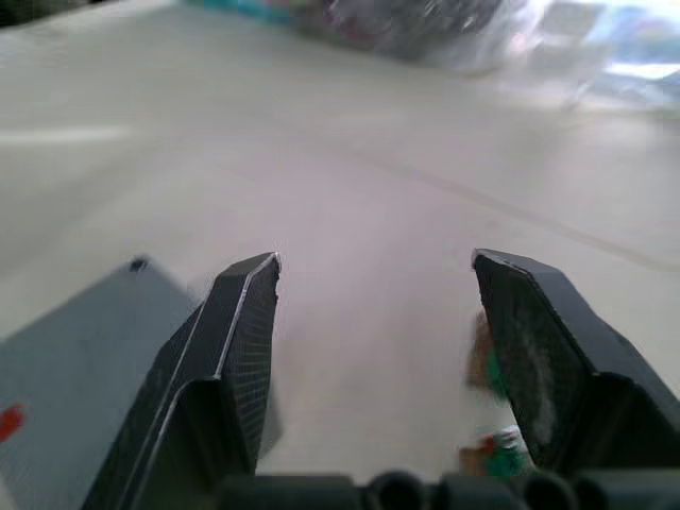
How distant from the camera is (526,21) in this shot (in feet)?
1.298

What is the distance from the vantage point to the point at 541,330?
0.226ft

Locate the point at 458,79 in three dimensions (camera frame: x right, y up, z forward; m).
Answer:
(0.115, 0.169, 0.401)

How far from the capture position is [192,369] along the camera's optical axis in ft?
0.200

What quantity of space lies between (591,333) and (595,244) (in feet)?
0.639

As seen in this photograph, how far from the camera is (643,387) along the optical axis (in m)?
0.058

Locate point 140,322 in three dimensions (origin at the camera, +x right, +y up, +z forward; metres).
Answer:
(-0.068, -0.024, 0.141)

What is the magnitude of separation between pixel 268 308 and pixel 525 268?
5.3 cm

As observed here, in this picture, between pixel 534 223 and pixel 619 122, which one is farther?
pixel 619 122

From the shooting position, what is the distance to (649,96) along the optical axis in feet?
1.151

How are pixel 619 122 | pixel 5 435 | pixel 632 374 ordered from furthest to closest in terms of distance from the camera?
pixel 619 122
pixel 5 435
pixel 632 374

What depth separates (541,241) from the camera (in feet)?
0.758

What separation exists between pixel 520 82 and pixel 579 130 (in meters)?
0.097

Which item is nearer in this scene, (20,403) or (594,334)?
(594,334)

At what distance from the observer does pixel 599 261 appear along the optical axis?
21.8 centimetres

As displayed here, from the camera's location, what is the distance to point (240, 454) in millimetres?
66

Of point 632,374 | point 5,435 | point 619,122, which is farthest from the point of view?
point 619,122

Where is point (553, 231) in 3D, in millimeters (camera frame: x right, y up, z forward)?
(123, 12, 237)

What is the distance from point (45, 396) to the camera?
0.121 m

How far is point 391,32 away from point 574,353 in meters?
0.434

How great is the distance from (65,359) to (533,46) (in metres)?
0.466

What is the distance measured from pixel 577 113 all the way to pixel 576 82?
58 mm

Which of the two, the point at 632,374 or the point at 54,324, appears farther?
the point at 54,324
